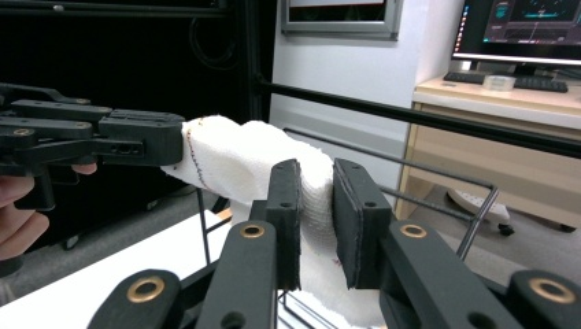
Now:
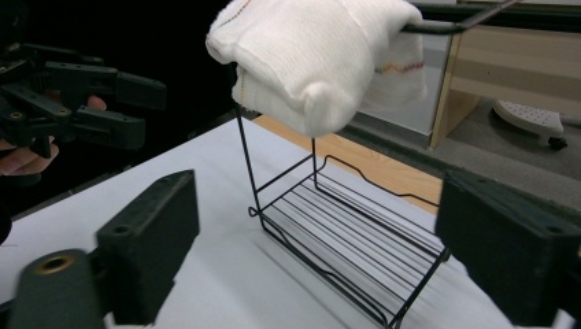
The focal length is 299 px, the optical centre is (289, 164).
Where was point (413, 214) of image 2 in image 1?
out of view
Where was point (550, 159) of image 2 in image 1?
[501, 245]
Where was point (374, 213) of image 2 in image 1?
out of view
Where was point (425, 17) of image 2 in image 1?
[386, 115]
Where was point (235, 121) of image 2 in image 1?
[200, 215]
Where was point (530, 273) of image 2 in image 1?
on the gripper
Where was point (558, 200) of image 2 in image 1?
hidden
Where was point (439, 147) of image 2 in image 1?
hidden
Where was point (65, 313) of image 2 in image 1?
on the gripper
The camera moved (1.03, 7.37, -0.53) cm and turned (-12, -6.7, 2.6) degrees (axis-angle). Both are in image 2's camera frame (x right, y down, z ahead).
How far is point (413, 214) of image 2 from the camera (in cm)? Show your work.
In image 1: out of view, so can't triangulate
Depth by eye: about 39.6 cm
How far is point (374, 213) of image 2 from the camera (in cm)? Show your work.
In image 1: out of view, so can't triangulate
Depth by eye: about 40.3 cm
